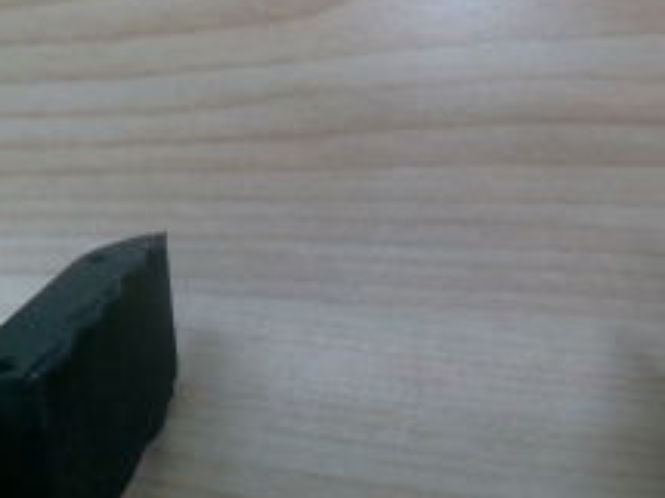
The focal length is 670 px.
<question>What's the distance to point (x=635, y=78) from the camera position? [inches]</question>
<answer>5.2 in.</answer>
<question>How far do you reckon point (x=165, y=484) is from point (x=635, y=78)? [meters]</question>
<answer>0.114 m.</answer>
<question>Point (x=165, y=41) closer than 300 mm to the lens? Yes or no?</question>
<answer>Yes.</answer>
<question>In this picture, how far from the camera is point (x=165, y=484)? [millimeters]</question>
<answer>99 mm.</answer>
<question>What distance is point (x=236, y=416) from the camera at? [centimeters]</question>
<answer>10.3 cm.</answer>
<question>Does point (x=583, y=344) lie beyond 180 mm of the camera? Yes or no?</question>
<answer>No.</answer>
